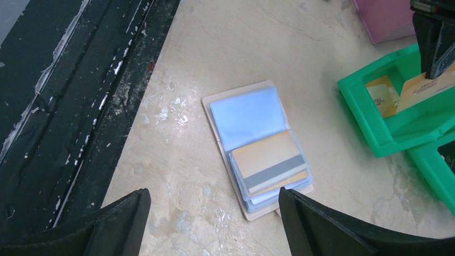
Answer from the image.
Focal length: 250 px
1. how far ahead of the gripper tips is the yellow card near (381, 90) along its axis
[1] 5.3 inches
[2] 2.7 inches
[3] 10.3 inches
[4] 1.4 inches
[3] 10.3 inches
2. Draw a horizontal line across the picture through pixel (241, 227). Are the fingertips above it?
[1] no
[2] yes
[2] yes
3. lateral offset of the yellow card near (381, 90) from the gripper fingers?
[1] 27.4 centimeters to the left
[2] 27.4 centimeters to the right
[2] 27.4 centimeters to the right
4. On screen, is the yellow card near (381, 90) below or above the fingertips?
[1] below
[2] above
[2] above
